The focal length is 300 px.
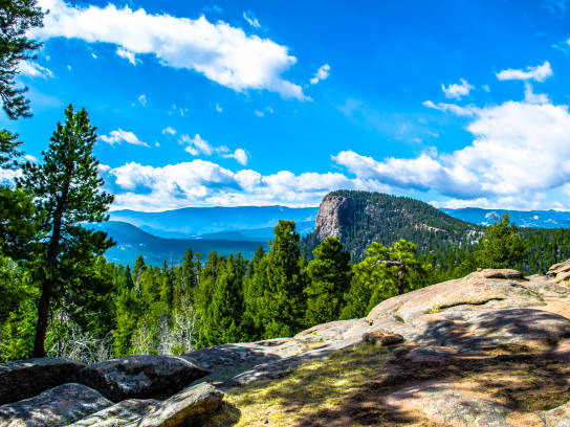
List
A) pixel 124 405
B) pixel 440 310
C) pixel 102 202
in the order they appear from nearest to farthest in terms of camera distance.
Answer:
pixel 124 405 < pixel 440 310 < pixel 102 202

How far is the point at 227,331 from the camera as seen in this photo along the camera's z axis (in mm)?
30930

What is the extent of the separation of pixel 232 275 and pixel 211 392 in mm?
25237

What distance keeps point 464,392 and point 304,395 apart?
3493 mm

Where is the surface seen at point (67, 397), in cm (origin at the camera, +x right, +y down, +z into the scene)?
(-674, 573, 976)

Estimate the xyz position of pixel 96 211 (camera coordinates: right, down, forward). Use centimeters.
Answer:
(-1011, -7, 1689)

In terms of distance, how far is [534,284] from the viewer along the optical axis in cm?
1534

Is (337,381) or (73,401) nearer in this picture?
(337,381)

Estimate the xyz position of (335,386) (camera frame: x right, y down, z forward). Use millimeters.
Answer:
(1259, 4253, 7421)

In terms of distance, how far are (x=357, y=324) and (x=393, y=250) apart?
1502 centimetres

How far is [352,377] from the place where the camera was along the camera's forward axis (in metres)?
7.81

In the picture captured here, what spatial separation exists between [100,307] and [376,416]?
53.3 ft

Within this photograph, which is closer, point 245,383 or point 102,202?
point 245,383

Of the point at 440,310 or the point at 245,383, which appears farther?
the point at 440,310

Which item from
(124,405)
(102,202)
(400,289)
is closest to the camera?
(124,405)

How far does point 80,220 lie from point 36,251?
247 centimetres

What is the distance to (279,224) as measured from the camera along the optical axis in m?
32.3

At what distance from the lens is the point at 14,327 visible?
1076 inches

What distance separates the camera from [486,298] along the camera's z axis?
13.2 meters

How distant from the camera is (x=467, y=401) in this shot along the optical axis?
5214 millimetres

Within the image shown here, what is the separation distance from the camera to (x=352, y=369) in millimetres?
8319

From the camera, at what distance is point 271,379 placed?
30.3 ft

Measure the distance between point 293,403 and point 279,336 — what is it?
81.4 ft
